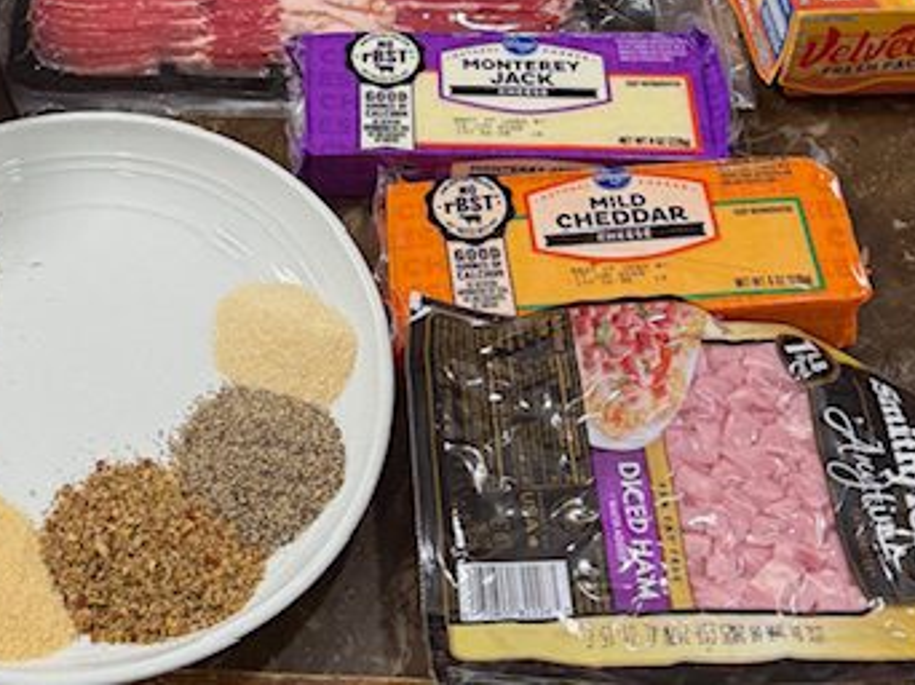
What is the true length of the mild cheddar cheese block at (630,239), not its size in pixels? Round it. 15 cm end to end.
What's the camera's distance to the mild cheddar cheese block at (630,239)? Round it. About 93 cm from the camera.
